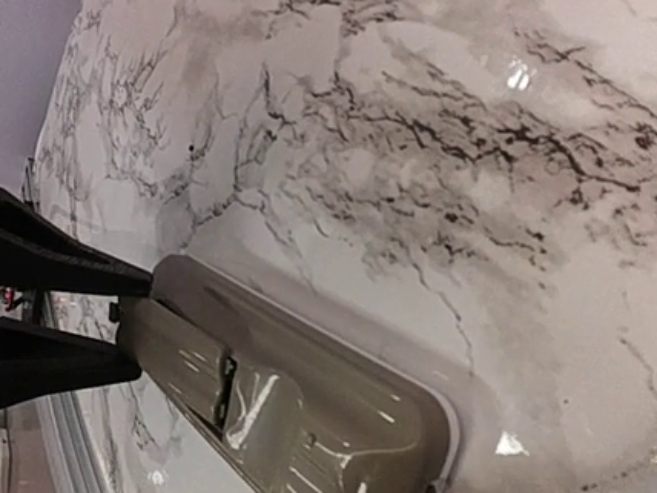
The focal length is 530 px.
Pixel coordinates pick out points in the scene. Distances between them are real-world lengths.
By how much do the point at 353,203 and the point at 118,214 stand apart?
0.650ft

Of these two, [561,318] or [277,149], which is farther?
[277,149]

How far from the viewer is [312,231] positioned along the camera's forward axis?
15.0 cm

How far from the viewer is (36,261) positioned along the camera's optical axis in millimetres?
136

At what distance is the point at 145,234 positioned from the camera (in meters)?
0.25

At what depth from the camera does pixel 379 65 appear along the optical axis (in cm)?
13.6

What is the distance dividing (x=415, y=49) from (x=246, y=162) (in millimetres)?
78

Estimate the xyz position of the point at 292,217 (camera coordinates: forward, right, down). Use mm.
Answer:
(158, -11, -9)

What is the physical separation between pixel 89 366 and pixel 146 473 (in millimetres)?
105

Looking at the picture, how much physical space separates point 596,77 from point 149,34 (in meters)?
0.28

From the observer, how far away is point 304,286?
0.490 ft

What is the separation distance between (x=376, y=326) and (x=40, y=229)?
12.0cm

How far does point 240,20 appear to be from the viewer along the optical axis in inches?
7.98

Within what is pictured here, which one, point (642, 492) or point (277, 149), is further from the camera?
point (277, 149)

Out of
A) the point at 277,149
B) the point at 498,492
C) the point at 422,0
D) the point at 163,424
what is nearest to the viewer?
the point at 498,492

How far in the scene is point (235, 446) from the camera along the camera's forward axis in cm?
12.7

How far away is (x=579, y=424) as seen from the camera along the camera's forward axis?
0.08 metres

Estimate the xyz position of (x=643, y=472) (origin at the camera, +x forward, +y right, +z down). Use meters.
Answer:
(0.073, 0.054, 0.037)

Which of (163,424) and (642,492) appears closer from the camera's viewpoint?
(642,492)

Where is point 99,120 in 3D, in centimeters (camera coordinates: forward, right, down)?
(36.0, -16.9, -9.5)

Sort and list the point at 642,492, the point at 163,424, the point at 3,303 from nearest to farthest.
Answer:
the point at 642,492
the point at 163,424
the point at 3,303

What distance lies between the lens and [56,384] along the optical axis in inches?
5.71

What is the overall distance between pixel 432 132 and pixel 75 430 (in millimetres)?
335
